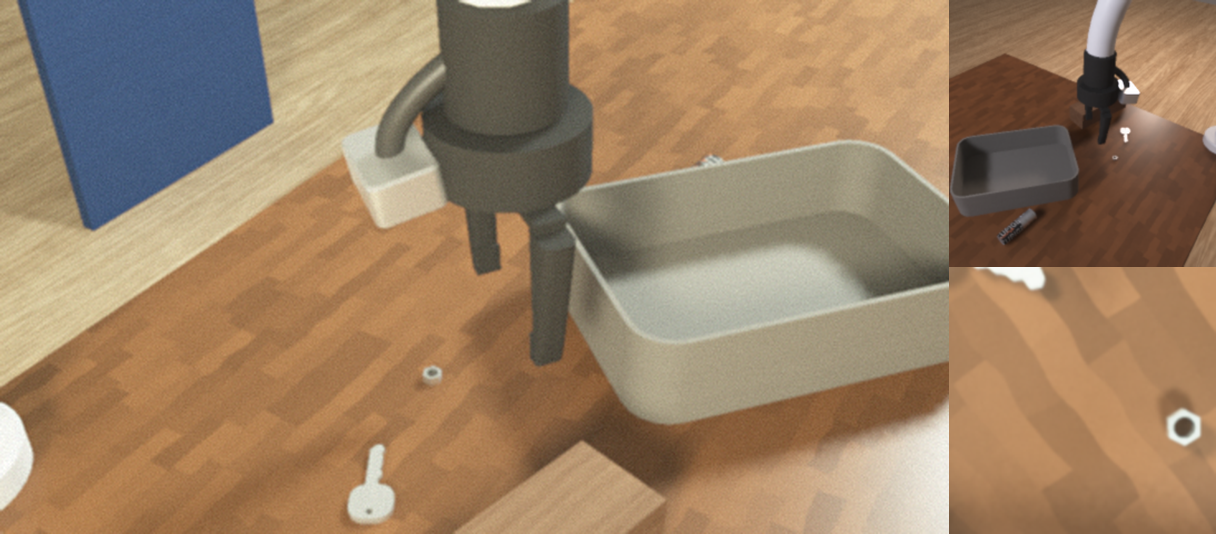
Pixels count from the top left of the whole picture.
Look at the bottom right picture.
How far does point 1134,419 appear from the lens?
0.466ft

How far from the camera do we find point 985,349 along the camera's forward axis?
14.3 cm

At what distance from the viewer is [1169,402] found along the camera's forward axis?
0.463 feet

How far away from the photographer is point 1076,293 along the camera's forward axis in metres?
0.141

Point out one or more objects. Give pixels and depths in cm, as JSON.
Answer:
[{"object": "nut", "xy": [1194, 427], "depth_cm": 13.8}]

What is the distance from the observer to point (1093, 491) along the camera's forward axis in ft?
0.471
